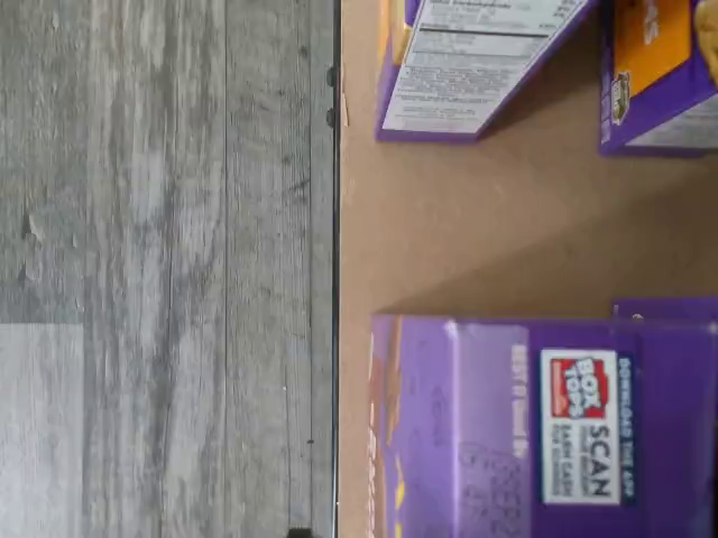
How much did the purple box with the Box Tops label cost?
I can't tell its cost, since no price is visible in the photo.
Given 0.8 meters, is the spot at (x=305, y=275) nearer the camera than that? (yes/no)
yes
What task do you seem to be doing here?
I seem to be handling or arranging purple food boxes on a brown surface, though the exact goal isn't clear.
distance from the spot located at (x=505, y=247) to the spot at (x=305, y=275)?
approximately 0.119 meters
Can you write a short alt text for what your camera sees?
Purple food boxes on a brown cardboard-like surface beside a gray wood-look floor.
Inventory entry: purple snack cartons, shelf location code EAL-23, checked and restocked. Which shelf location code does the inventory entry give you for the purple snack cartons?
EAL-23
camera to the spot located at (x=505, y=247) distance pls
approximately 0.317 meters
